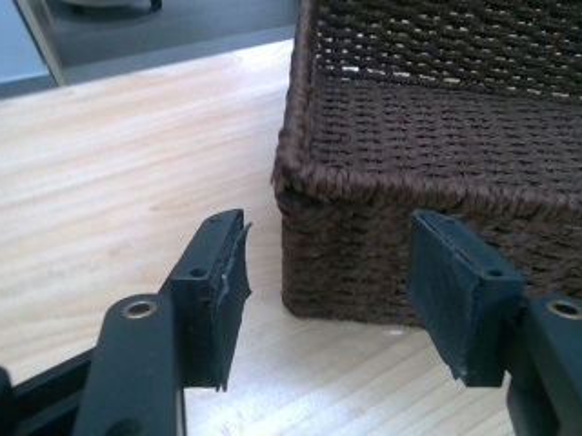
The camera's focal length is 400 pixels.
> Need the camera-distance difference: the spot at pixel (x=102, y=31) minus the spot at pixel (x=399, y=120). (Unit: m) Number only.
1.255
> how far away is the spot at pixel (x=528, y=404) from the camera in this shot
(Unit: m) Number only.
0.065
> What depth does the camera see the spot at pixel (x=433, y=349) at (m)? Number only.
0.226
> Say which is nearer to the lens: the spot at pixel (x=71, y=46) or the spot at pixel (x=268, y=246).
spot at pixel (x=268, y=246)
> How far off is the spot at pixel (x=559, y=24) from whoever took this picture (m)? Number only.
0.336
> I need the actual distance from the spot at pixel (x=399, y=120) to the spot at pixel (x=559, y=24), not the on-screen one. (Unit: m) Number only.
0.160
> distance from the spot at pixel (x=102, y=31) to the spot at pixel (x=433, y=349) (m)? Number only.
1.811
